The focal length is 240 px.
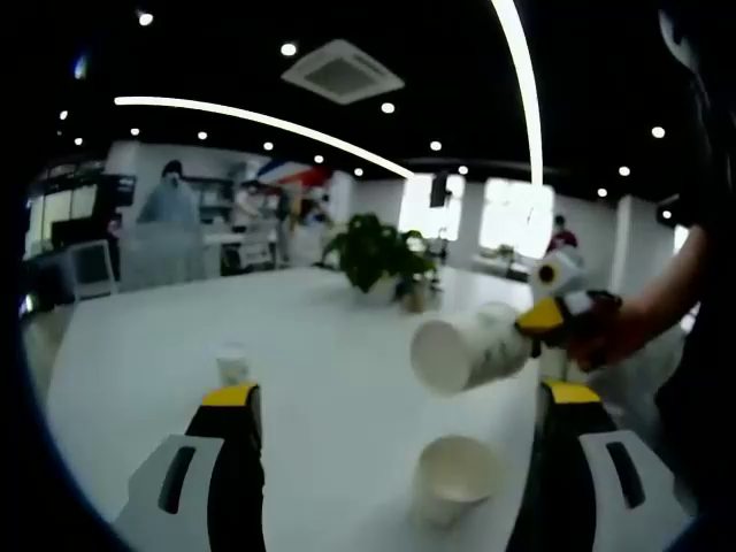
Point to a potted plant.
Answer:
[378,254]

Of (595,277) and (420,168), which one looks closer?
(595,277)

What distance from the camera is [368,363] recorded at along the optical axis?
1.589 feet

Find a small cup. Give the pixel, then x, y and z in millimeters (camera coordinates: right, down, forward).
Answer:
[234, 366], at (-225, 117, 276)

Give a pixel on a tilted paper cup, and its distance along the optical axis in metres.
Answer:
(462,352), 0.139 metres

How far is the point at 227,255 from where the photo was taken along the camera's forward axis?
2.288 metres

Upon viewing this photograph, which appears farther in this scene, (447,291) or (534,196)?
(534,196)

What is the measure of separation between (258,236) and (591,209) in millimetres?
5990

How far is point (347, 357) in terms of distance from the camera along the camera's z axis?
496mm

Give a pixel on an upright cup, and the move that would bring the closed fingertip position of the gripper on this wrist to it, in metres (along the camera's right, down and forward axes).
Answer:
[453, 476], offset (0.051, 0.106, 0.023)

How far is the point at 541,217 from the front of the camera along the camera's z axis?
4.444 meters

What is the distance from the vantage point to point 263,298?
75.9cm

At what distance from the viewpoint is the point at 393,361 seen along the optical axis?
1.651 ft

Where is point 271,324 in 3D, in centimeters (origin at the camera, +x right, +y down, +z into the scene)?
(-32.0, 11.0, 58.0)

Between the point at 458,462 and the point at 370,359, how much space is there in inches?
14.05

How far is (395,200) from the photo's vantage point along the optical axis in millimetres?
5990

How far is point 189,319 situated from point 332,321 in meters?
0.430

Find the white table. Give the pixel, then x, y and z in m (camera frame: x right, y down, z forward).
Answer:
(322, 368), at (-0.138, 0.165, 0.439)

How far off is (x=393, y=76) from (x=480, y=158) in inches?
126.16

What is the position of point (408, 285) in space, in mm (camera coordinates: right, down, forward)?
(52, 10, 854)

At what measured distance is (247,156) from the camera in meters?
4.057

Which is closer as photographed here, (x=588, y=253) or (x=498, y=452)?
(x=498, y=452)
